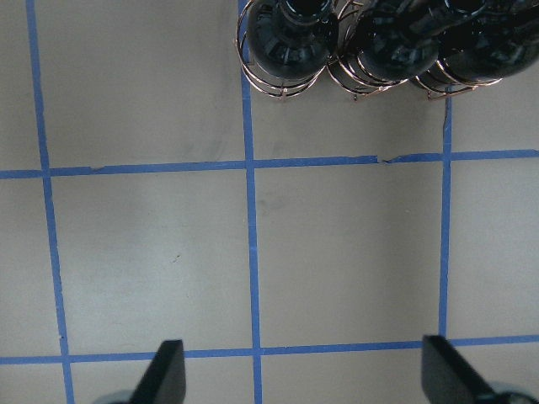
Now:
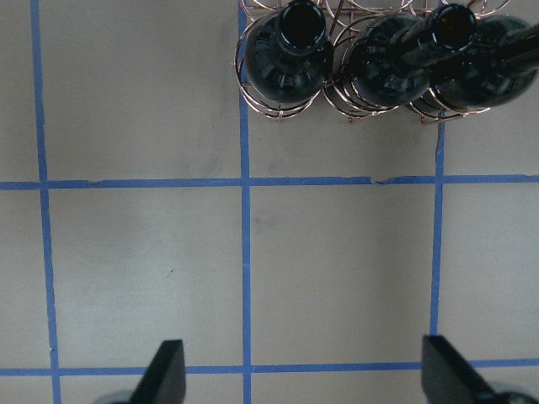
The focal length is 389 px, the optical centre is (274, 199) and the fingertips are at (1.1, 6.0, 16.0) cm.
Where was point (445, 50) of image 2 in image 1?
[458, 14]
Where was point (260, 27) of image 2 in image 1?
[262, 1]
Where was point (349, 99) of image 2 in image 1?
[354, 75]
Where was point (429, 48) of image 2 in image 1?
[440, 14]
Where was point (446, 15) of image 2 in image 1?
out of view
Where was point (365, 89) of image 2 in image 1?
[372, 63]
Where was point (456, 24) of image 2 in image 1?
out of view
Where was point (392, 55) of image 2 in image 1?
[400, 25]
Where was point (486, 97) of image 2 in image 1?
[497, 67]
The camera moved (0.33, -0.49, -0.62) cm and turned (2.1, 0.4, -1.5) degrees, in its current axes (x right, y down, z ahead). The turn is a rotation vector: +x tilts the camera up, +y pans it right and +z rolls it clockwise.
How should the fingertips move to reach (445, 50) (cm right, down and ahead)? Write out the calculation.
In image 1: (458, 14)
Lens distortion: small
Corrected for the turn = (458, 14) rotated by (-2.1, -0.4, 1.5) degrees = (456, 36)
Parallax in y = 36 - 50 = -14 px
Pixels from centre = 36 - 199 = -163 px
Depth = (focal length × move down - pixels from centre × move ahead) / parallax = (389 × (-0.49) - (-163) × (-0.62)) / (-14) = (-190.61 - 101.06) / (-14) = -291.67 / (-14) = 20.8 cm
Right of the camera = (x - centre x) × depth / focal length = (445 - 274) × 20.8 / 389 = 9.1 cm
Down from the camera = (y - centre y) × depth / focal length = (50 - 199) × 20.8 / 389 = -8.0 cm
From the fingertips = (right, down, depth) - fingertips = (9.1, -8.0, 20.8) - (1.1, 6.0, 16.0) = (8.0, -14.0, 4.8) cm
Between the fingers? no
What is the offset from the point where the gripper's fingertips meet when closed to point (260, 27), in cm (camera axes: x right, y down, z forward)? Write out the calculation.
In image 1: (262, 1)
Lens distortion: small
Corrected for the turn = (262, 1) rotated by (-2.1, -0.4, 1.5) degrees = (264, 18)
Parallax in y = 18 - 27 = -9 px, too small to triangulate
Depth ≈ 29.8 cm
Right of the camera = (x - centre x) × depth / focal length = (260 - 274) × 29.8 / 389 = -1.1 cm
Down from the camera = (y - centre y) × depth / focal length = (27 - 199) × 29.8 / 389 = -13.2 cm
From the fingertips = (right, down, depth) - fingertips = (-1.1, -13.2, 29.8) - (1.1, 6.0, 16.0) = (-2.2, -19.2, 13.8) cm
Between the fingers? no
